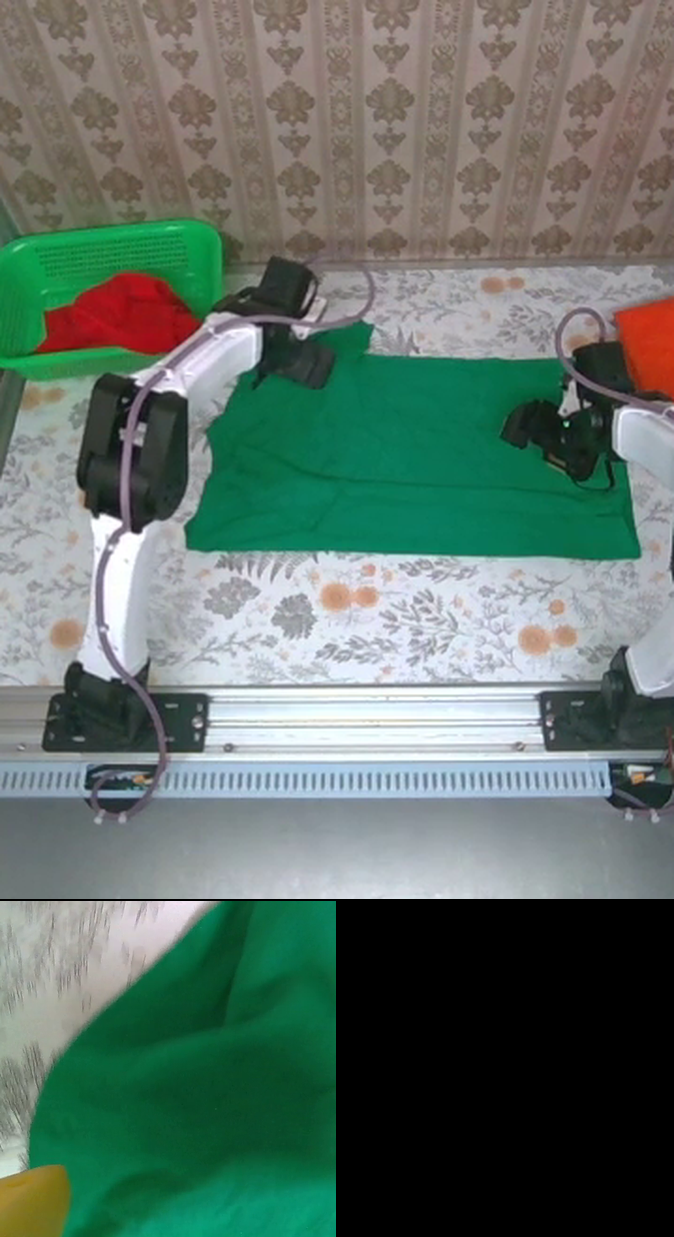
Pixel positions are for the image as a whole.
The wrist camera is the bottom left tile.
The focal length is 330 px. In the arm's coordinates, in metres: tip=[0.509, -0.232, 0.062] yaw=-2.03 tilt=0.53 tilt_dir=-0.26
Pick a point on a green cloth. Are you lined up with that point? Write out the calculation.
Green cloth: at (262, 1067)
Going straight down, the gripper lands at: (213, 1152)
Offset right in the image ≈ 0.019 m
Offset up in the image ≈ 0.033 m
Image right, in the arm's axes = (cos(yaw), sin(yaw)) = (cos(-2.03), sin(-2.03)) = (-0.443, -0.896)
Image up, in the arm's axes = (-sin(yaw), cos(yaw)) = (0.896, -0.443)
Move = offset right × image right + offset up × image up = 0.019 × (-0.443, -0.896) + 0.033 × (0.896, -0.443) = (0.021, -0.032) m
New position = tip + move = (0.509, -0.232) + (0.021, -0.032) = (0.530, -0.264) m
Distance to move = √(0.021² + (-0.032)²) = 0.038 m
Lined up (within 0.02 m)? 0.038 ≥ 0.02, so no
